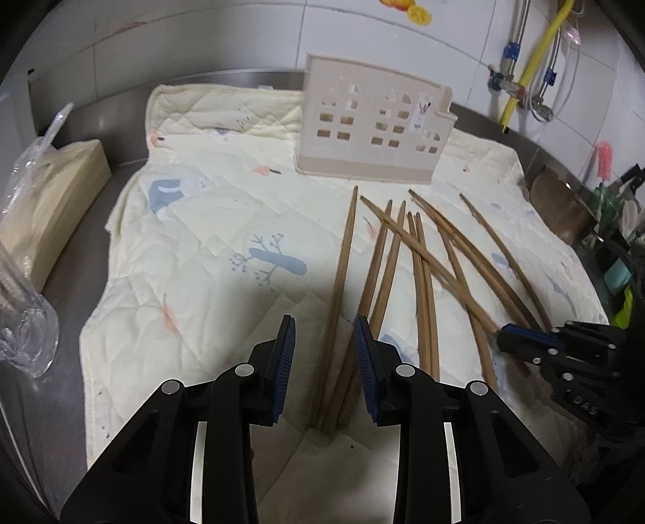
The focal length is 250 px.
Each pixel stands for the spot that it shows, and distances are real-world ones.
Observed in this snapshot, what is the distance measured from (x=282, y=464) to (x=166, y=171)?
0.30 metres

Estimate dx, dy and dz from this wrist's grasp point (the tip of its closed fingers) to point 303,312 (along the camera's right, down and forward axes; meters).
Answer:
(-0.014, 0.000, 0.034)

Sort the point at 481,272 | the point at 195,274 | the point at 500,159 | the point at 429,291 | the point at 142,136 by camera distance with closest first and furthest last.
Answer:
the point at 195,274 → the point at 429,291 → the point at 481,272 → the point at 142,136 → the point at 500,159

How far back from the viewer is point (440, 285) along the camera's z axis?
19.9cm

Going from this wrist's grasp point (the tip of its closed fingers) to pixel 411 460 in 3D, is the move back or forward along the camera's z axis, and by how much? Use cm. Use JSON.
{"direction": "back", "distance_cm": 8.8}

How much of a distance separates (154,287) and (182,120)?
239 millimetres

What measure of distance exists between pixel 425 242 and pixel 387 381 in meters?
0.19

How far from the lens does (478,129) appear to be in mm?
378

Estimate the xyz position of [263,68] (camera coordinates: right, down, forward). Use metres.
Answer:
(-0.087, -0.273, 0.267)

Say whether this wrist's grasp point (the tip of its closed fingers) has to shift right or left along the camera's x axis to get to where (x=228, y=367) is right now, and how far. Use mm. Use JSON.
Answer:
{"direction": "left", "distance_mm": 57}

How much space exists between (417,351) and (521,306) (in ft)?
0.46

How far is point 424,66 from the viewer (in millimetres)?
296

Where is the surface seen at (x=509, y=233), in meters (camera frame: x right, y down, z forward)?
(0.263, -0.039, 0.281)

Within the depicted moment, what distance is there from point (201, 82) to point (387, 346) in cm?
36.0

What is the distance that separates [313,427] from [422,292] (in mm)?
130

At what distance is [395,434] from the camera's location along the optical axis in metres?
0.12

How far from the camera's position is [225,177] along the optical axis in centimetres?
25.0

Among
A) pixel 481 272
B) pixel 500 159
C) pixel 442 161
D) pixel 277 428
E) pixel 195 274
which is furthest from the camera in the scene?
pixel 500 159

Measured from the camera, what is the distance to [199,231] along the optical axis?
19.6 cm

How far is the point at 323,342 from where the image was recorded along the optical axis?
0.15 metres

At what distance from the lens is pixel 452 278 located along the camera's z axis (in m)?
0.20

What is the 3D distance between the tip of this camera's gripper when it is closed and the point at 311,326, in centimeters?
3.1

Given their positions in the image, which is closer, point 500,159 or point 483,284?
point 483,284

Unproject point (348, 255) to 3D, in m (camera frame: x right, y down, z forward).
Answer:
(0.019, -0.004, 0.204)

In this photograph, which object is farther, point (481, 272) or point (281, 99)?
point (281, 99)

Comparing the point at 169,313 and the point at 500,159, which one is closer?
the point at 169,313

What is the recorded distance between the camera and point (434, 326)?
6.64 inches
